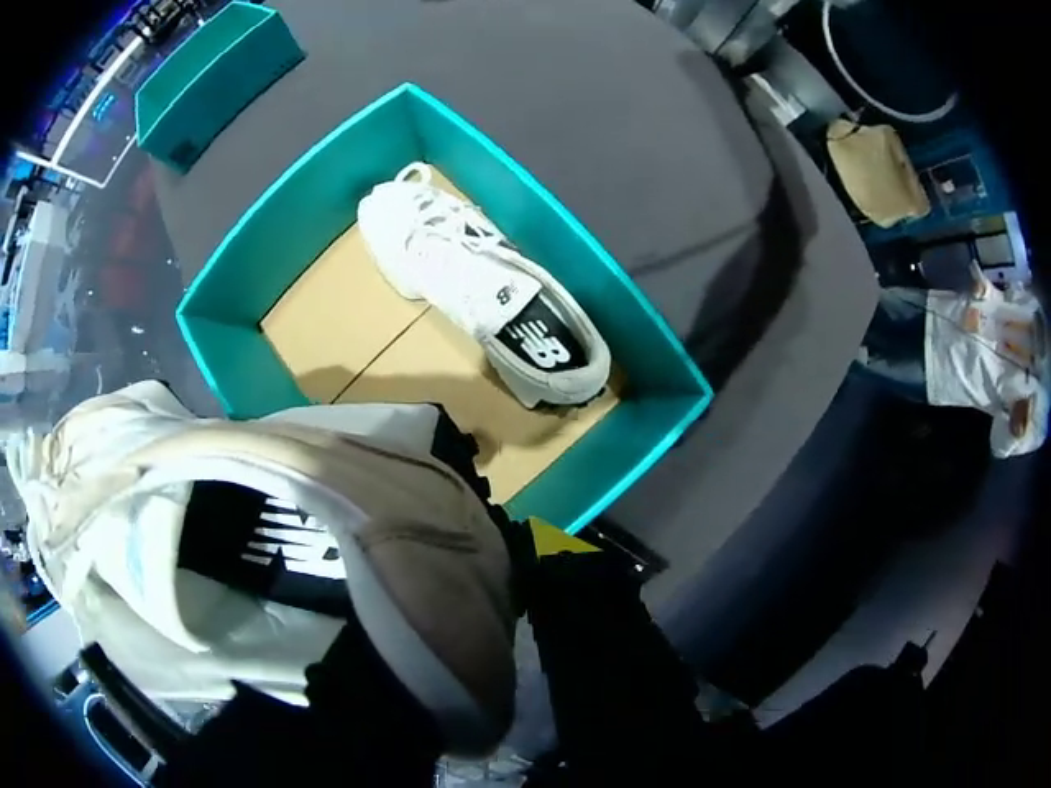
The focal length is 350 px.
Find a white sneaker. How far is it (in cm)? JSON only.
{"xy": [485, 304], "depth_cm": 25.3}
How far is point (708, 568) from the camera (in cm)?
40.2
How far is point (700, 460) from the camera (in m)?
0.382
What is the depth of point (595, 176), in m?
0.350
